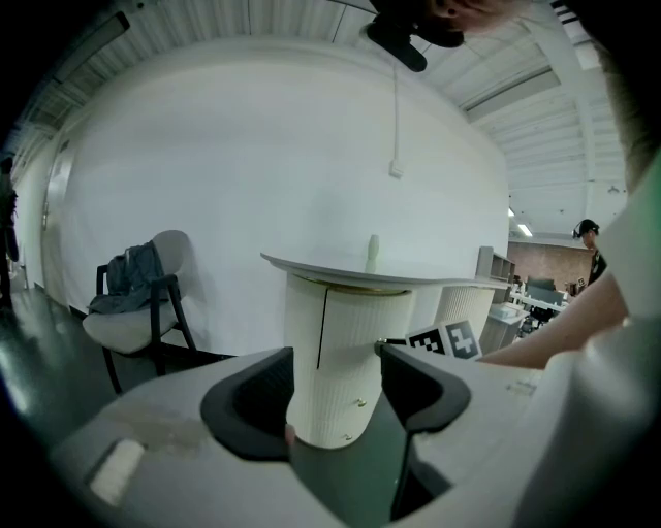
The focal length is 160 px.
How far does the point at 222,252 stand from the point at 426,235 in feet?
4.056

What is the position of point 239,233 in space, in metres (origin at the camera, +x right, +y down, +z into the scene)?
(-0.473, -0.169, 0.692)

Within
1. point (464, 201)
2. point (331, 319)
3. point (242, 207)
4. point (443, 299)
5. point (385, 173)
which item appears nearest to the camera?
point (331, 319)

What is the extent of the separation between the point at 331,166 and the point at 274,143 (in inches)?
12.95

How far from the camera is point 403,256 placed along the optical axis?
3.087 feet

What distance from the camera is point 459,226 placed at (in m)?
1.052

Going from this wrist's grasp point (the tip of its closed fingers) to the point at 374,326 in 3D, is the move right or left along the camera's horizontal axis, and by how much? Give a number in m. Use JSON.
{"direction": "right", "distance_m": 0.078}

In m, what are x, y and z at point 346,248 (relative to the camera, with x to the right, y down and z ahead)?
(0.067, -0.106, 0.839)

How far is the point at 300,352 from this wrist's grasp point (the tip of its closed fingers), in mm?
322

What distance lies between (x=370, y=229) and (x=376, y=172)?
1.146 ft

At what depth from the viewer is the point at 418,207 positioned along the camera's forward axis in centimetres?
92.4

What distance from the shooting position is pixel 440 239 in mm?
1010

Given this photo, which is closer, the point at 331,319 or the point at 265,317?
the point at 331,319

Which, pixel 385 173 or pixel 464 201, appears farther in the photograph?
pixel 464 201

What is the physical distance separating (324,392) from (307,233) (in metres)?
0.675

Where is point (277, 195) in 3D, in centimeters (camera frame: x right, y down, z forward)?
(-28.5, -36.2, 71.1)

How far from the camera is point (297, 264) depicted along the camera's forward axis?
24.0 centimetres

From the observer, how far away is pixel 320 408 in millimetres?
370

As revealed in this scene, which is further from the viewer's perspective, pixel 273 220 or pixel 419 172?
pixel 419 172

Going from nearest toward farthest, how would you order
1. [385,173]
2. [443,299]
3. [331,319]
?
[331,319], [443,299], [385,173]

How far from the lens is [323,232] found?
79.6cm

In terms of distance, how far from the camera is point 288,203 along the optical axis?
2.399ft

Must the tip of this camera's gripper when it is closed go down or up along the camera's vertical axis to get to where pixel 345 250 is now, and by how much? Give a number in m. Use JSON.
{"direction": "up", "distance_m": 0.148}

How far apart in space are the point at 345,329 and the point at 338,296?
76 mm

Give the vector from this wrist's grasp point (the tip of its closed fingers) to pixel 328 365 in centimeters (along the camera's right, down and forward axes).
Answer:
(-2.1, 18.0, 22.2)

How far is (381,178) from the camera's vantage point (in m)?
0.831

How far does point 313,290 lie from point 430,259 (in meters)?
0.999
